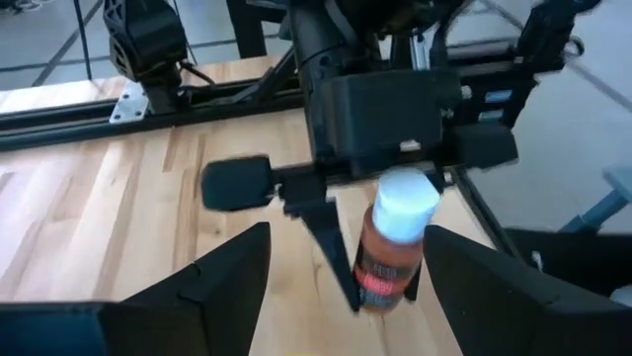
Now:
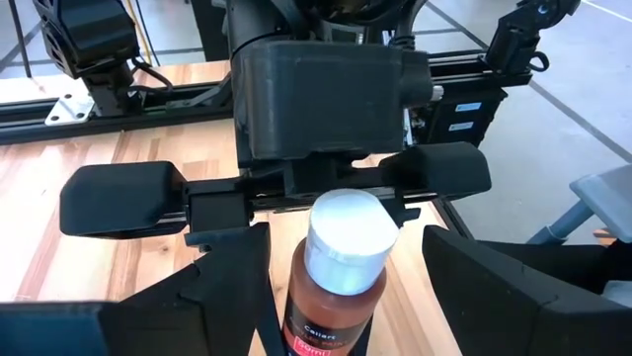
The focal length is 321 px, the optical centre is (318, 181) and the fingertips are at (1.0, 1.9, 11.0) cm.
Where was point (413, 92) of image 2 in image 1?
[447, 99]
